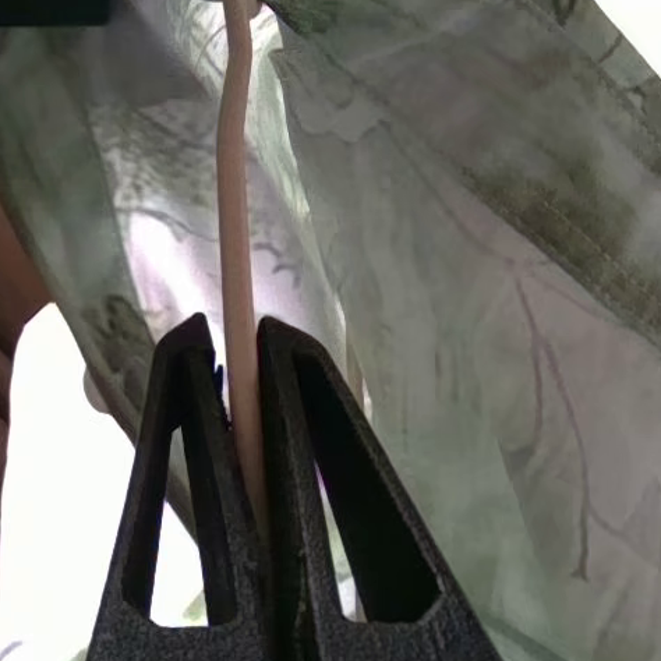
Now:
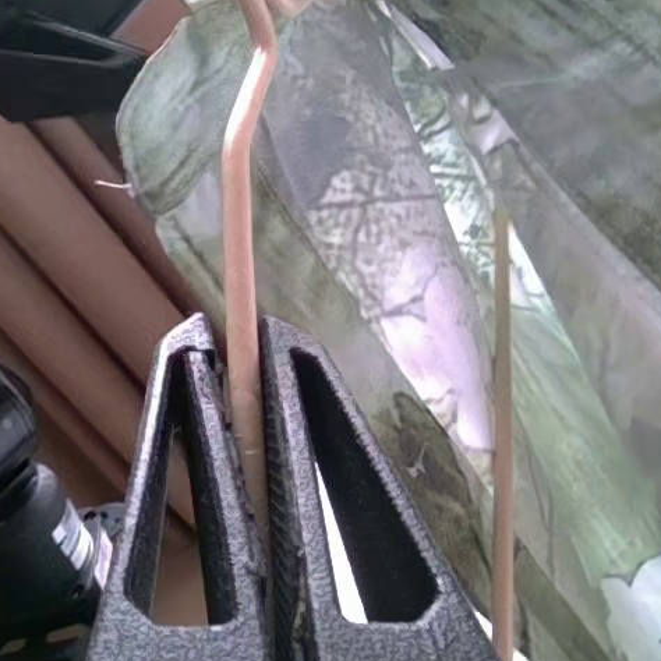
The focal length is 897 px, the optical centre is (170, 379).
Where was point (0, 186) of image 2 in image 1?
out of view
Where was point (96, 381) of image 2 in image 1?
out of view
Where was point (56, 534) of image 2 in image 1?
out of view
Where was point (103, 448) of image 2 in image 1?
out of view
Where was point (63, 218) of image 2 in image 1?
out of view
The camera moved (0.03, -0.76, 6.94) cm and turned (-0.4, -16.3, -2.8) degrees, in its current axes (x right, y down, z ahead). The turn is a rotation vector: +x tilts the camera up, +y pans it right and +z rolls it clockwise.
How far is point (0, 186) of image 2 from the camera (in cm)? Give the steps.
In image 1: out of view, so can't triangulate
Depth by eye ≈ 135.2 cm
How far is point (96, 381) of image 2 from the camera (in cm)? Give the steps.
In image 1: out of view, so can't triangulate
Depth by eye ≈ 154.8 cm
